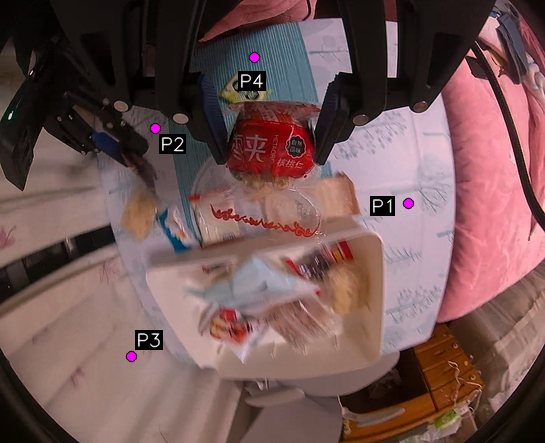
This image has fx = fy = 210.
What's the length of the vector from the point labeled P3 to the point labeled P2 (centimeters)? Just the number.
46.2
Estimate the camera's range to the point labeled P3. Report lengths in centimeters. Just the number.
29.2
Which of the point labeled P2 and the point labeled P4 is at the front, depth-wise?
point labeled P4
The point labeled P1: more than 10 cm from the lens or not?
Yes.
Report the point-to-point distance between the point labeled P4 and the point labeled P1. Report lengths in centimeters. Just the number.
31.7
